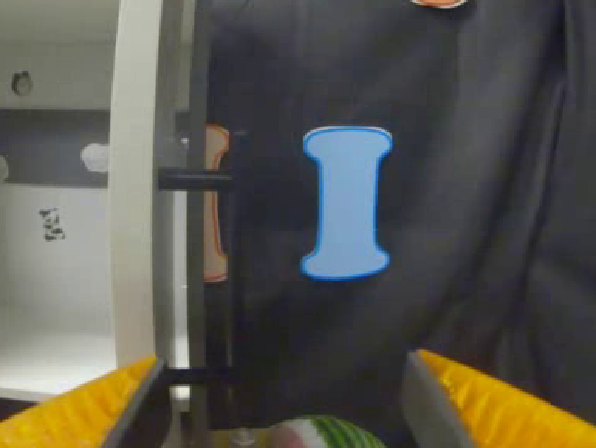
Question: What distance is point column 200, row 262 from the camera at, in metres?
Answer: 0.436 metres

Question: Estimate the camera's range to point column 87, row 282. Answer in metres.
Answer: 0.674 metres

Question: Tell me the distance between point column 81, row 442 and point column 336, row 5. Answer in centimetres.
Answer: 92.9 centimetres

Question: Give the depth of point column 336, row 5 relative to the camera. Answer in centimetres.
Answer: 85.6 centimetres

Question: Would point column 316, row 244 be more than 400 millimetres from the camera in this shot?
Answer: yes

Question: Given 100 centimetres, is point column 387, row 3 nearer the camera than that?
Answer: yes

